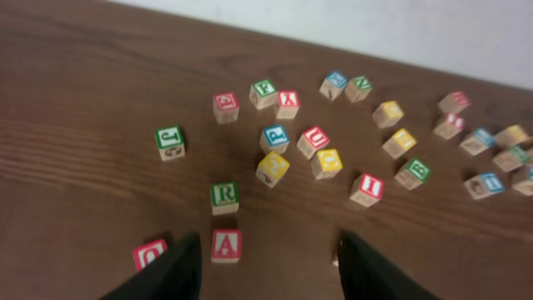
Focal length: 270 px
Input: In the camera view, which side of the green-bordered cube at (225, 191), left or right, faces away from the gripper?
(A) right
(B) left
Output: B
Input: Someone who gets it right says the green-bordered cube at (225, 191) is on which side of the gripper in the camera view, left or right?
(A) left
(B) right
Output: A
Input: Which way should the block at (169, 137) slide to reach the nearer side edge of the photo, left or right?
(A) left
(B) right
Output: A
